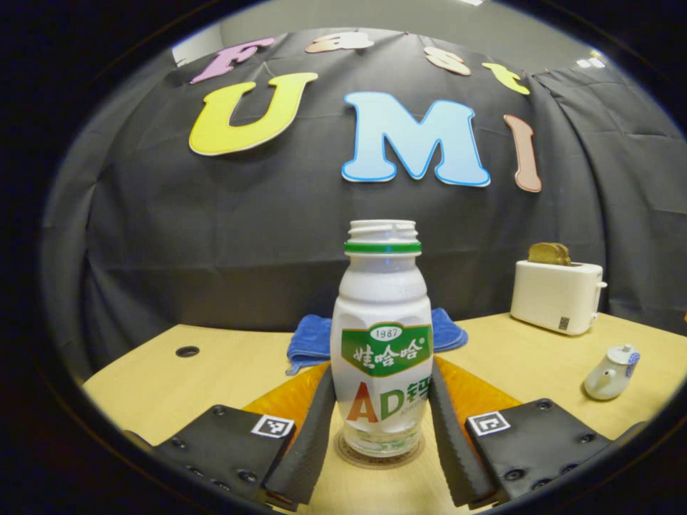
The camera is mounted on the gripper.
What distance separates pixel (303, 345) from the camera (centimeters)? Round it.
~39 cm.

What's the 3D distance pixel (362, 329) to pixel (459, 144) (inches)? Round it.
~25 in.

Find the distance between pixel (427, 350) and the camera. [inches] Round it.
~4 in.

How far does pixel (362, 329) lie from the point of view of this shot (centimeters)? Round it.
~10 cm.

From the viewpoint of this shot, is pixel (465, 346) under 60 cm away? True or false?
True.

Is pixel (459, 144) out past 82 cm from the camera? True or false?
False.

